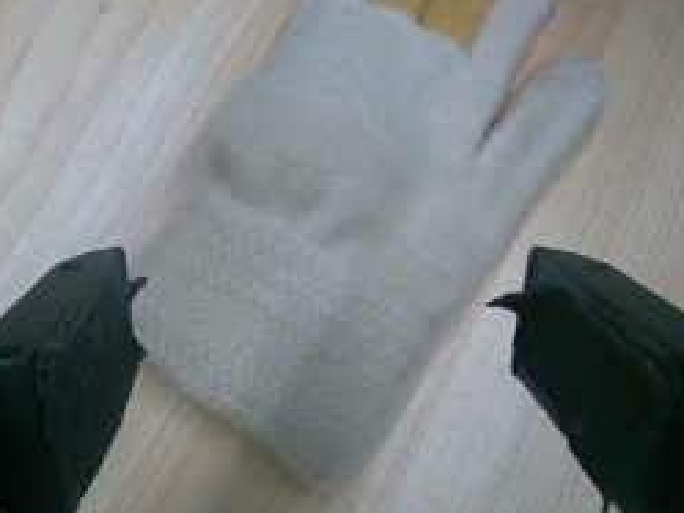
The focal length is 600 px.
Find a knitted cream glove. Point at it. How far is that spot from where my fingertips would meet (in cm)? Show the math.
Where the fingertips would meet: at (312, 273), depth ≈ 10.8 cm
Knitted cream glove: at (361, 187), depth ≈ 16.0 cm
Ahead = object depth − fingertip depth = 16.0 − 10.8 = 5.2 cm
Right of the fingertips ≈ 1.5 cm
Down from the fingertips ≈ -2.5 cm
Total distance = √(ahead² + right² + down²) = √(5.2² + 1.5² + (-2.5)²) = 6.0 cm
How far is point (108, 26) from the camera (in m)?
0.191
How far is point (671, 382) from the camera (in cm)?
7.0
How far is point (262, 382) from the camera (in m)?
0.148
